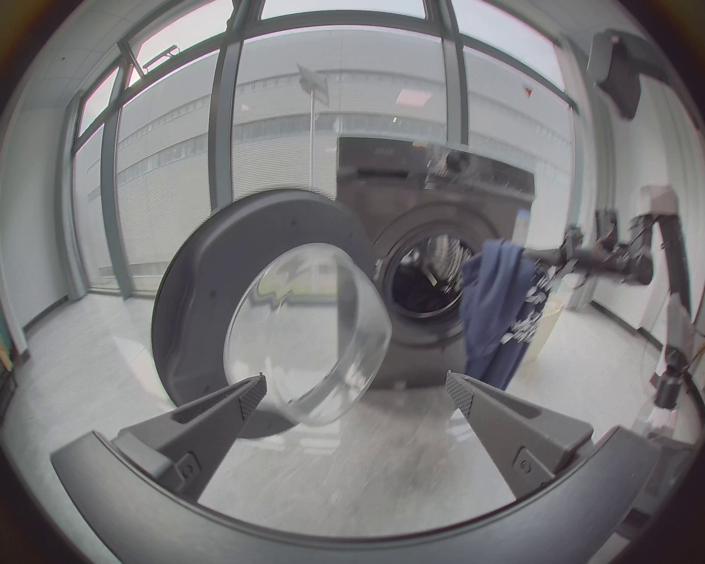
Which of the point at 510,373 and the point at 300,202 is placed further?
the point at 510,373

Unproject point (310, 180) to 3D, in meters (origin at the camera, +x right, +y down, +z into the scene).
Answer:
(-0.256, -0.620, 1.080)

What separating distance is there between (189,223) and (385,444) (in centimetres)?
158.9

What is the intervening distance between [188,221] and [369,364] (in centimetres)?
142.0

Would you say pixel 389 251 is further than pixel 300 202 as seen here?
Yes

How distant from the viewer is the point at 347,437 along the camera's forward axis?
0.513 m

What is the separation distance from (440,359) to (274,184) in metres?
1.293

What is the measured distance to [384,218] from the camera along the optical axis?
0.446 meters

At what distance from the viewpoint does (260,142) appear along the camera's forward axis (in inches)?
38.07

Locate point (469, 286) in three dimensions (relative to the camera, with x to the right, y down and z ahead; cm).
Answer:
(23.6, 1.0, 34.7)

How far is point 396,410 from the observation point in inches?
23.94

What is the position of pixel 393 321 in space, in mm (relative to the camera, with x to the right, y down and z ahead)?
(123, 120, 563)

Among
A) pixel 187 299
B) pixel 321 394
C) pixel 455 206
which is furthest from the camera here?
pixel 455 206

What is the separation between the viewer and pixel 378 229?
45.7cm

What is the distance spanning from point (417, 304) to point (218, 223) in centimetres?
67.2

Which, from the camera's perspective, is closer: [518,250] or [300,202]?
[300,202]

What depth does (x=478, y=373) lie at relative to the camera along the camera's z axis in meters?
0.390

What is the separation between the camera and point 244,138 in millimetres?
954

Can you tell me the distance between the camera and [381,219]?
1.467ft

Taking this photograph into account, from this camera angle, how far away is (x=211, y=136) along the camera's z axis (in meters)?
0.799

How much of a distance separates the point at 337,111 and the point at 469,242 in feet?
3.627

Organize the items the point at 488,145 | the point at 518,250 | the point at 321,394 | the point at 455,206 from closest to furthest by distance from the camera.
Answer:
the point at 518,250, the point at 321,394, the point at 455,206, the point at 488,145

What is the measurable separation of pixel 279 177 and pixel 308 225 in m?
1.066
